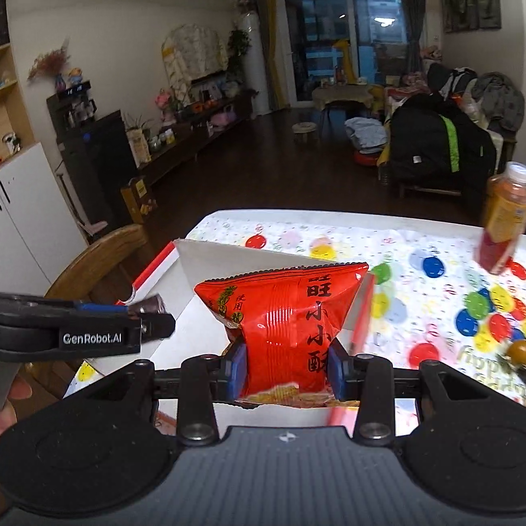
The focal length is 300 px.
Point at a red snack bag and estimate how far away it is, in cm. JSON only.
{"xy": [290, 313], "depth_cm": 12.2}
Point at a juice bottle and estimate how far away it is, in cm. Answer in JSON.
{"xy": [511, 203], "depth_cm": 34.3}
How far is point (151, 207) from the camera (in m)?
2.20
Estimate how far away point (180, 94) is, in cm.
272.3
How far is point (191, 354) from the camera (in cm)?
38.4
